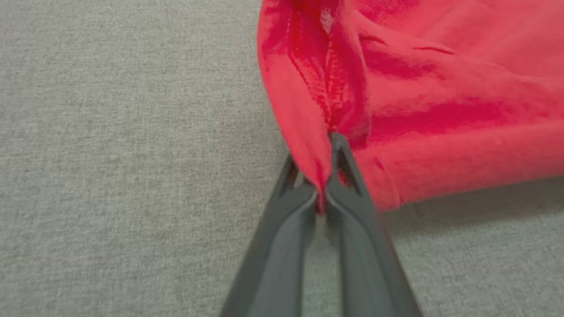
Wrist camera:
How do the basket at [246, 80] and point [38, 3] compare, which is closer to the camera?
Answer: Not visible.
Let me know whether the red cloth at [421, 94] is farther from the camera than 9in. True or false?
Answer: False.
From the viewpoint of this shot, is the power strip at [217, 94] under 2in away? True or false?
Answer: No power strip visible.
